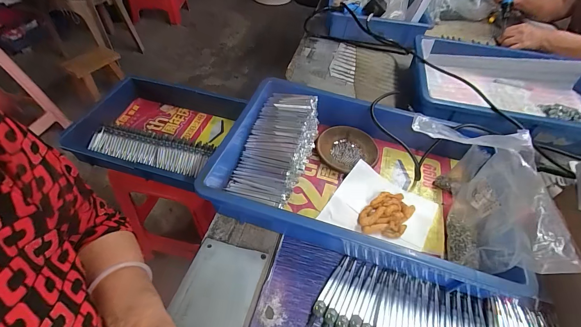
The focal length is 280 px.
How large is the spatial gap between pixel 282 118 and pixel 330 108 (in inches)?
4.08

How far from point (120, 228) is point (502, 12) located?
1.22 metres

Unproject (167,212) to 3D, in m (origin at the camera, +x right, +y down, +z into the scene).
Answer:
(-0.505, 0.203, 1.160)

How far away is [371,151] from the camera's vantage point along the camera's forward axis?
53.0cm

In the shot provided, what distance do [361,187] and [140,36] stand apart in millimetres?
1850

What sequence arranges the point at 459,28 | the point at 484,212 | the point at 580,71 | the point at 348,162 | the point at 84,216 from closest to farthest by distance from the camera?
the point at 84,216 < the point at 484,212 < the point at 348,162 < the point at 580,71 < the point at 459,28

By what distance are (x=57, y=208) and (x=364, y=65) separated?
2.285ft

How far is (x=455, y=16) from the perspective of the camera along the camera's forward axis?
96.3 cm

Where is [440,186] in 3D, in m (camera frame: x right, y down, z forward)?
(0.260, 0.040, 0.489)

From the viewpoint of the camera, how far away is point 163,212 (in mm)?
1161

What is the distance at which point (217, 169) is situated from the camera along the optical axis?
46.0cm

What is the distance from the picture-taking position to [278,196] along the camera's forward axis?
43.9 centimetres

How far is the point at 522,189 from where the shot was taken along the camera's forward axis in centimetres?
33.3

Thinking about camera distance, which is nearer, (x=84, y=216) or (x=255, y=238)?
(x=84, y=216)

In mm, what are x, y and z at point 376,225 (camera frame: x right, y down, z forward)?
(130, 93, 428)

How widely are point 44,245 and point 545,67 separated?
96.8 cm

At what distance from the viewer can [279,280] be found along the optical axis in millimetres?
382

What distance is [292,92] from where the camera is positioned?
1.775ft

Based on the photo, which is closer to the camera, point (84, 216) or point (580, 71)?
point (84, 216)

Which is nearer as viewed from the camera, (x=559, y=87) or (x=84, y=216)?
(x=84, y=216)

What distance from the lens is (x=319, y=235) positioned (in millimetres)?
371

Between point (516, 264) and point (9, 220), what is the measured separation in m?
0.49

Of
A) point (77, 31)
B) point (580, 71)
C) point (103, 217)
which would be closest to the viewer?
point (103, 217)
